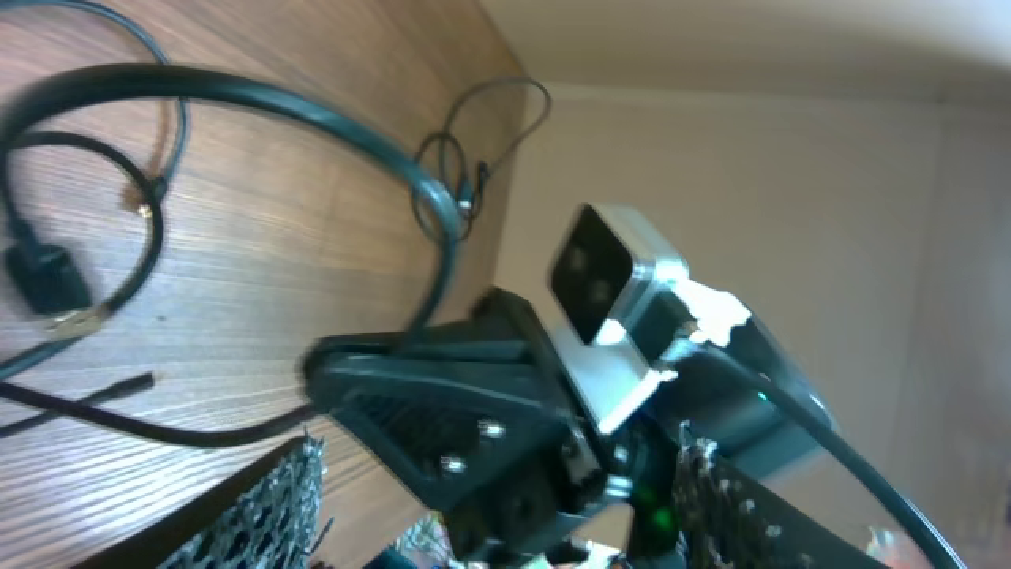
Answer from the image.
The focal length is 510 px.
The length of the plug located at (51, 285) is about 4.1 centimetres.
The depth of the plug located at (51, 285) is 29.0 centimetres.
